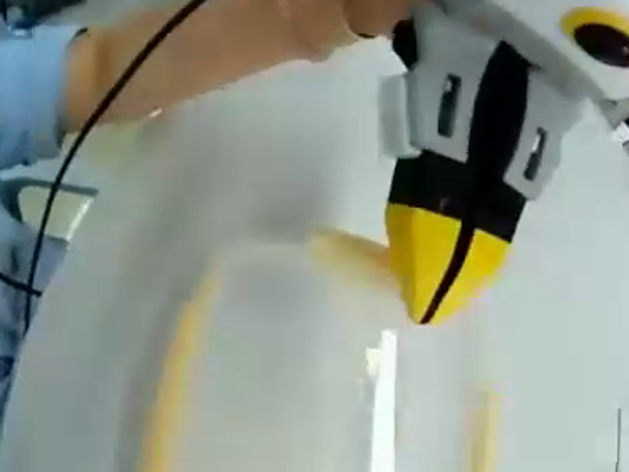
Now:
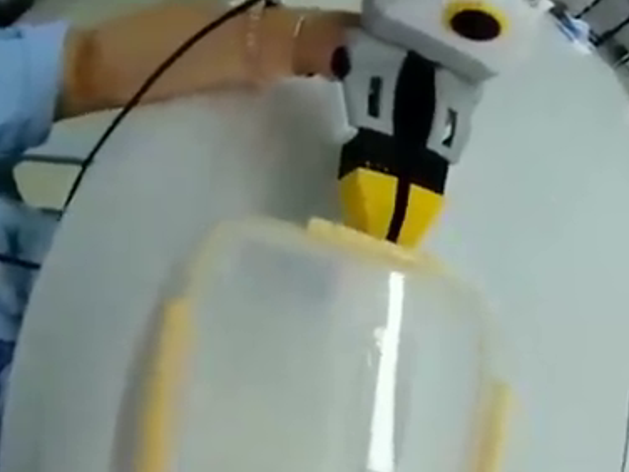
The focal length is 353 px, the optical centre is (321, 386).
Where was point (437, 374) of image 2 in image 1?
[434, 387]
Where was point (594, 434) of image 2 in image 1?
[587, 448]
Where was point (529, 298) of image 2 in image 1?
[519, 317]
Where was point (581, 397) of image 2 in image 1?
[572, 412]
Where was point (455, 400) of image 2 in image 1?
[452, 413]
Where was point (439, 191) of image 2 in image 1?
moved
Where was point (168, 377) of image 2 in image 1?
[175, 382]
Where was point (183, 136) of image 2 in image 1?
[195, 157]
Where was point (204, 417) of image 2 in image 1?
[210, 423]
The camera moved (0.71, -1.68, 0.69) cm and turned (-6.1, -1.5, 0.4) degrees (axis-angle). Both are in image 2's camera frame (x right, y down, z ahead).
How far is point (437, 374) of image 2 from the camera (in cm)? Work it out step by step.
Same point in image 1: (434, 387)
Lens distortion: small
With the camera's turn undone = (434, 387) rotated by (6.1, 1.5, -0.4) degrees = (445, 348)
Shift in y = 348 − 374 = -26 px
Pixels from centre = 348 − 386 = -38 px
Depth = (focal length × move down − pixels from centre × move ahead) ÷ shift = (353 × (-1.68) − (-38) × 0.69) ÷ (-26) = (-593.04 − (-26.22)) ÷ (-26) = -566.82 ÷ (-26) = 21.8 cm
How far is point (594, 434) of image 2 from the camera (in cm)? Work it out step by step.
Same point in image 1: (587, 448)
Lens distortion: too large to triangulate
Depth ≈ 27.2 cm
